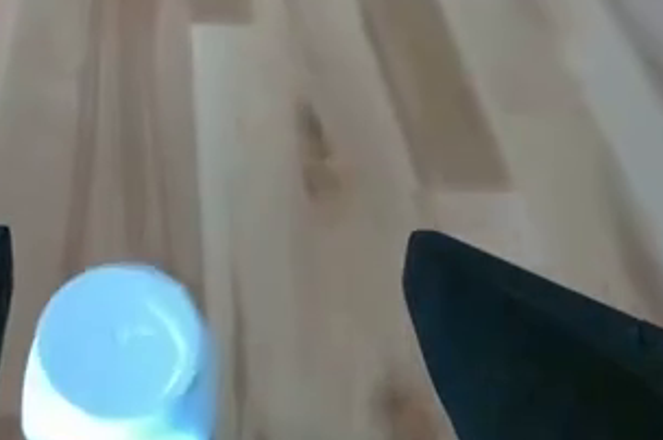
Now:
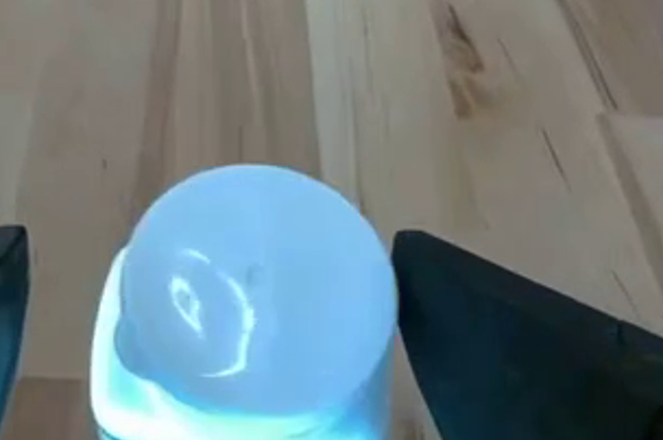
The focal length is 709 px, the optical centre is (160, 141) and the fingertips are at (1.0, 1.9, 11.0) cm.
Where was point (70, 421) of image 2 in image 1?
out of view
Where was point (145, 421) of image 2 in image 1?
[59, 425]
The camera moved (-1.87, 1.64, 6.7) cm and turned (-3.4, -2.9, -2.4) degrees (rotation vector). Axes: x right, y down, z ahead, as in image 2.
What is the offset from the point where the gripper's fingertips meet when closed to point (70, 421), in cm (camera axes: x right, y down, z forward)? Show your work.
Match in image 1: out of view, so can't triangulate
Estimated depth ~ 16.8 cm
Right of the camera = (x - centre x) * depth / focal length = (70 - 160) * 16.8 / 709 = -2.1 cm
Down from the camera = (y - centre y) * depth / focal length = (421 - 141) * 16.8 / 709 = 6.6 cm
From the fingertips = (right, down, depth) - fingertips = (-2.1, 6.6, 16.8) - (1.0, 1.9, 11.0) = (-3.1, 4.7, 5.8) cm
Between the fingers? no
